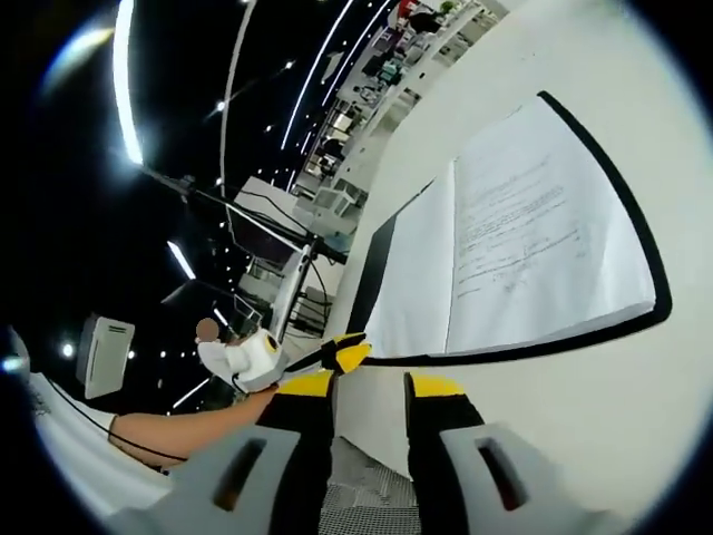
[request] How far does the spot at (353, 390) lie from the point of view of this shot, in cm? A rough figure will do. Return JSON.
[reply] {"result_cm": 34}
[request] How far away from the viewer does the spot at (343, 73) sit, in cm? A rough figure will do. Return JSON.
[reply] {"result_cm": 441}
[request] Which of the spot at (269, 350) and the spot at (534, 437) is at the front, depth-wise? Return JSON.
[reply] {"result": "spot at (534, 437)"}
[request] Is it the case that the spot at (420, 361) is closer to the camera than the spot at (375, 126)? Return JSON.
[reply] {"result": true}
[request] depth of the spot at (293, 98)
Report lengths in cm. A rough figure will do. Return JSON.
[reply] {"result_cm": 395}
[request] What's the as-the-crow-flies distance from the spot at (293, 98) to the spot at (375, 126), in cm? A rough figure will do. Return JSON.
[reply] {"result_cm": 326}
[request] Now find how far the spot at (353, 390) is from the spot at (343, 73). Report lengths in cm. A rough figure will do. Return JSON.
[reply] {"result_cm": 672}
